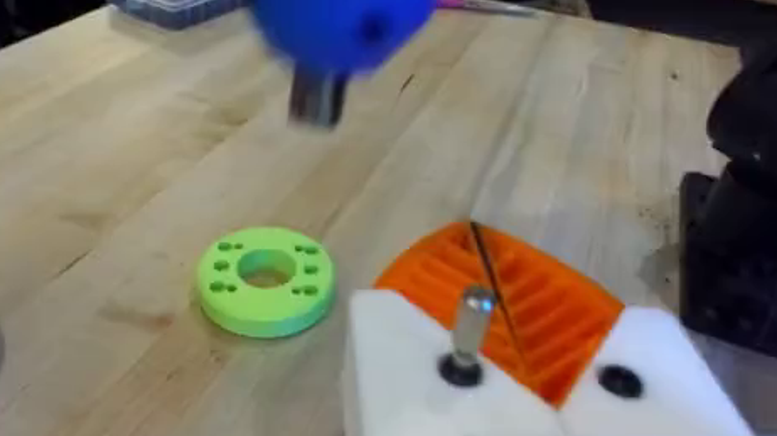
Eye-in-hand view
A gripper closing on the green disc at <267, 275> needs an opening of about 9 centimeters.
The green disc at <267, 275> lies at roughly 41 centimeters from the camera.
